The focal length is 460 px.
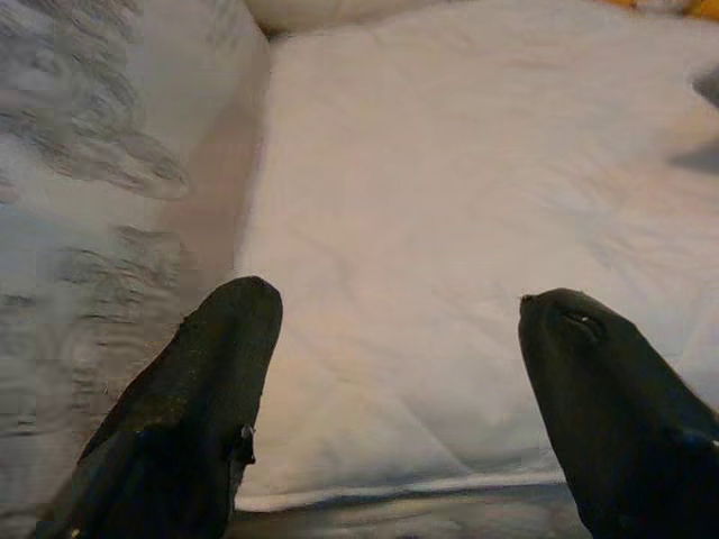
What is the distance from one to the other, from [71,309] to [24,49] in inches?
7.82

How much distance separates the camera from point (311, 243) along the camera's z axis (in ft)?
1.59

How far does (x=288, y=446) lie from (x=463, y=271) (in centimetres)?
20.9

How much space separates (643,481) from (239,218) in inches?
20.61

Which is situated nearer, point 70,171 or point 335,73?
point 70,171

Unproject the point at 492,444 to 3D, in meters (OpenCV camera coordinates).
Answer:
(0.096, 0.128, 0.338)

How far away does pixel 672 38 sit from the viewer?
2.663ft

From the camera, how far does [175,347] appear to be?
0.238 feet

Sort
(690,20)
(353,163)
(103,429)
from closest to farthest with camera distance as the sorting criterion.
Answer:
(103,429) < (353,163) < (690,20)

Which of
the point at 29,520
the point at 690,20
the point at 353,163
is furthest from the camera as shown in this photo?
the point at 690,20

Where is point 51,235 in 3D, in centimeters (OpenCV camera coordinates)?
(-18.6, -2.1, 27.8)

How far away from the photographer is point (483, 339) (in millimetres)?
364

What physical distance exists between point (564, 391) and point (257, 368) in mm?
56

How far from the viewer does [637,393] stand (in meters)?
0.06

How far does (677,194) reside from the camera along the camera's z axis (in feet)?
1.52

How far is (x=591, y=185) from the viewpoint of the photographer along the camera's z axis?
49.8cm

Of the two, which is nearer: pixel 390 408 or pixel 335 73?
pixel 390 408

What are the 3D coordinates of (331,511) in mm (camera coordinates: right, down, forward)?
(-22, 181, 345)

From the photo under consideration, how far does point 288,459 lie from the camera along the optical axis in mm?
329

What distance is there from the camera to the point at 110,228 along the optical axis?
0.32 meters

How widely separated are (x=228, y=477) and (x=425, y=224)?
16.79 inches

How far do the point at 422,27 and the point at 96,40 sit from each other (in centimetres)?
77.7

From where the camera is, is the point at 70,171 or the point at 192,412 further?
the point at 70,171
